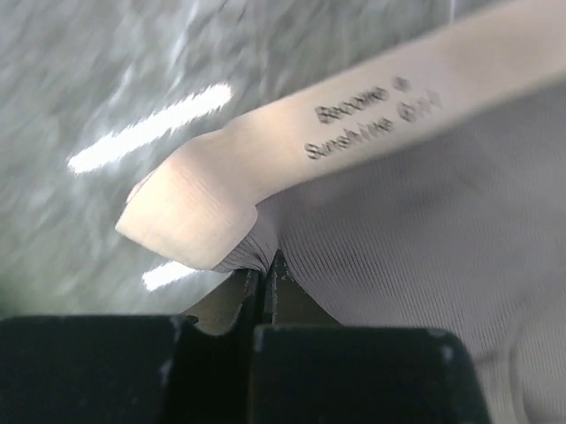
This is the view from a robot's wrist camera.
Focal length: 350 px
how far is the point at x=353, y=121 from the point at x=179, y=182 in real life
Round it.
7 cm.
Can you measure the beige waistband seen at x=354, y=116 to the point at x=297, y=95? Round it.
2 cm.
Hey, which is nearer the camera, the beige waistband seen at x=354, y=116 or the point at x=410, y=304?
The beige waistband seen at x=354, y=116.
The point at x=468, y=312 vs the point at x=353, y=121: is the first one nearer the camera? Return a boolean.
False
What is the depth value of the point at x=179, y=182? Round it.
12 cm.
distance from the point at x=410, y=304 to the point at x=468, y=312? Round it.
3 cm.
What's the depth of the point at x=94, y=34 in this frame? Round it.
14 cm.
distance camera the point at x=297, y=95
Round it.
13 cm.
